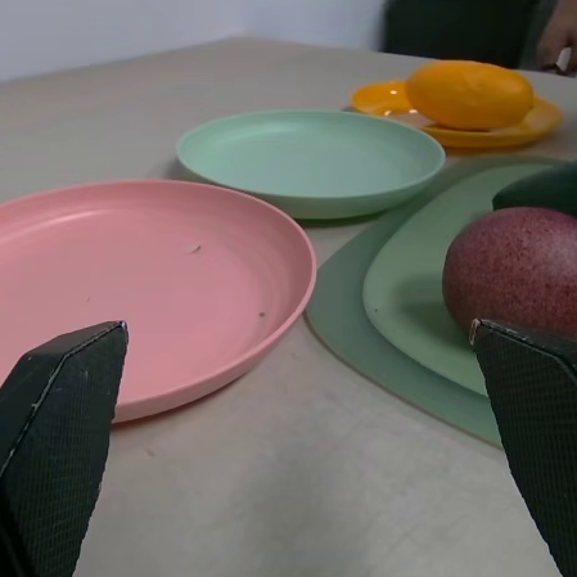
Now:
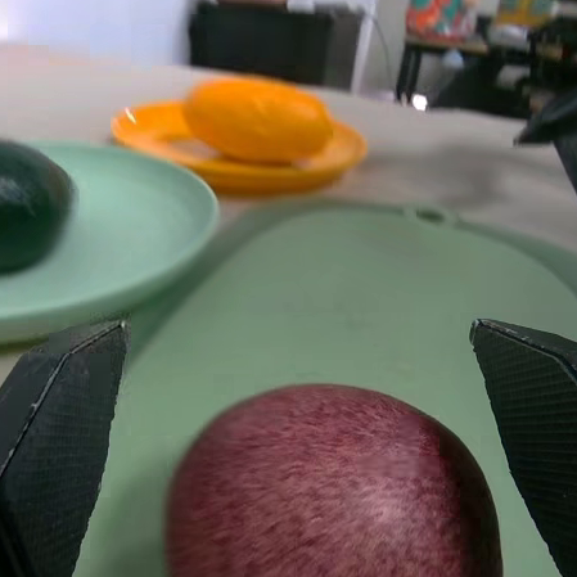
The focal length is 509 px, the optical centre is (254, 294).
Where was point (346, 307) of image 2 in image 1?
hidden
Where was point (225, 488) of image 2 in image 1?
[488, 242]
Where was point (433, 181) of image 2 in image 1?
out of view
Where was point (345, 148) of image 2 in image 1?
[543, 118]
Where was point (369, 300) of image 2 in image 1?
hidden
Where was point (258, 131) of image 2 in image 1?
[469, 103]
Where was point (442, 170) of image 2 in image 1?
out of view
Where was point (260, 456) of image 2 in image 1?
[505, 230]
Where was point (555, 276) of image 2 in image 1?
out of view
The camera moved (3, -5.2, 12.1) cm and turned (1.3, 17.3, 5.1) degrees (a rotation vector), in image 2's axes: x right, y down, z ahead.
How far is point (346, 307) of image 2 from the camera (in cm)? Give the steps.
Match in image 1: hidden, so can't triangulate
Estimated depth: about 21.6 cm
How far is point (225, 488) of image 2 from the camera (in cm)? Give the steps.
Match in image 1: (488, 242)
Lens distortion: small
Corrected for the turn = (488, 242) rotated by (-1.3, -17.3, -5.1) degrees = (315, 245)
Disparity in y = 245 - 488 = -243 px
Pixels from centre = 245 - 294 = -49 px
Depth = (focal length * move down - pixels from centre * move ahead) / disparity = (509 * (-5.2) - (-49) * 12.1) / (-243) = (-2646.8 - (-592.9)) / (-243) = -2053.9 / (-243) = 8.5 cm
